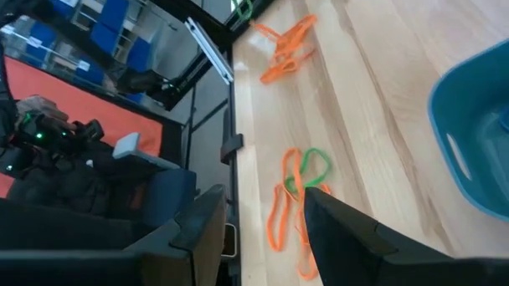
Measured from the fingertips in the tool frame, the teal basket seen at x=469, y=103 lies 0.148m to the right, 0.020m up and 0.091m forward.
